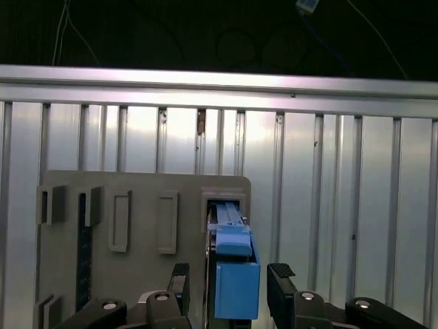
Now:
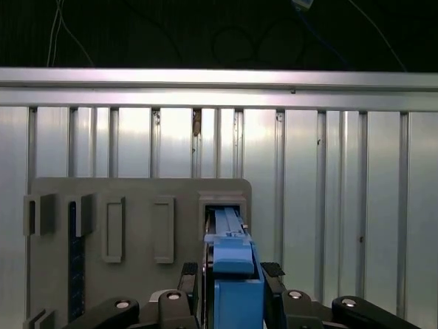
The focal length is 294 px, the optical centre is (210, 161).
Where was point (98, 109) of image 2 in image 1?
[108, 107]
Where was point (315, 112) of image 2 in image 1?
[313, 115]
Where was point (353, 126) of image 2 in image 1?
[348, 130]
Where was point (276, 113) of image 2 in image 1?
[276, 115]
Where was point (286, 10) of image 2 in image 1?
[290, 14]
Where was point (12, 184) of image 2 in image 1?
[24, 175]
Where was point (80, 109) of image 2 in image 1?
[90, 106]
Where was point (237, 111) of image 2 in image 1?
[239, 112]
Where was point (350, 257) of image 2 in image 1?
[342, 254]
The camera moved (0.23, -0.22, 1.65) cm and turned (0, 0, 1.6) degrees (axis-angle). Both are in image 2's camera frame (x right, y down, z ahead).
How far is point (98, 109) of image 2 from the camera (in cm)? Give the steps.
Same point in image 1: (108, 107)
Lens distortion: small
Without the rotation = (108, 107) rotated by (0, 0, -1.6) degrees = (107, 110)
Disparity in x = 107 − 98 = 9 px, too small to triangulate
Depth ≈ 28.3 cm
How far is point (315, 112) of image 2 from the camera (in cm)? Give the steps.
Same point in image 1: (313, 115)
Lens distortion: small
Without the rotation = (313, 115) rotated by (0, 0, -1.6) degrees = (312, 112)
Disparity in x = 312 − 315 = -3 px, too small to triangulate
Depth ≈ 28.2 cm
